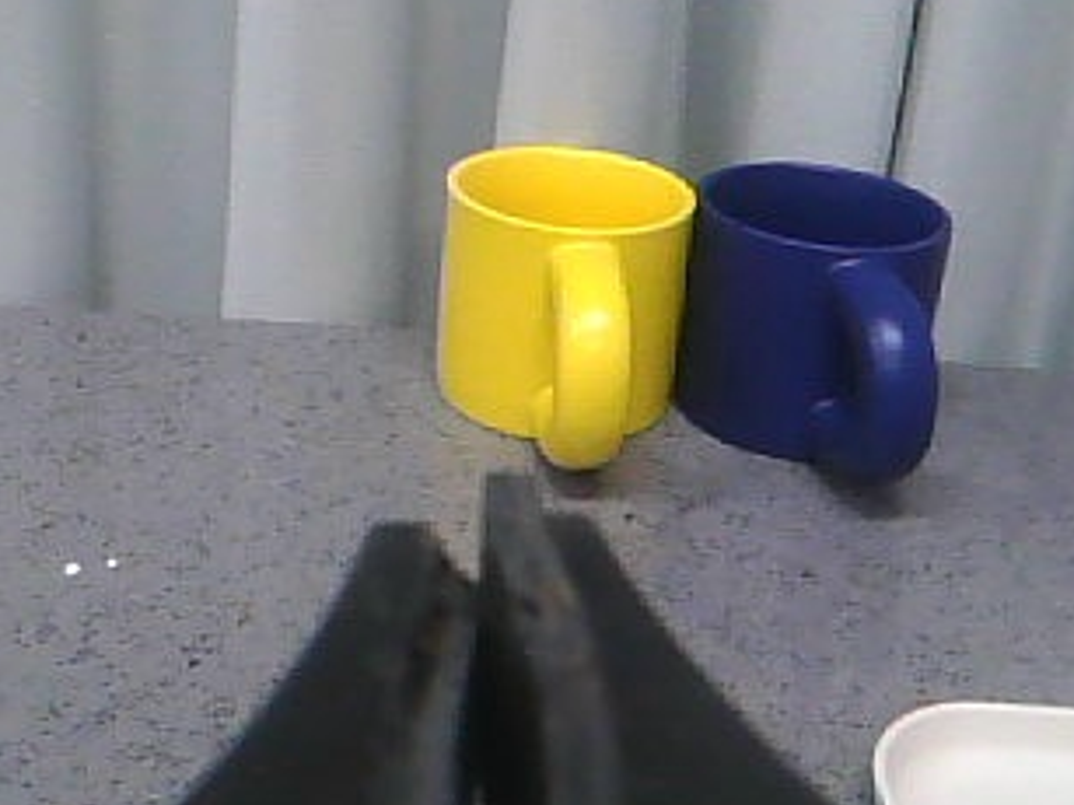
Question: Measure the width of the yellow mug near (x=564, y=239) from the image.
A: 1.9 cm
B: 4.0 cm
C: 8.3 cm
Answer: C

Question: From this vantage point, how far off is the yellow mug near (x=564, y=239)?
A: 57.2 cm
B: 35.7 cm
Answer: A

Question: How far away does the dark blue mug near (x=813, y=264) sit from the point where this was shot?
A: 57.1 cm
B: 36.9 cm
Answer: A

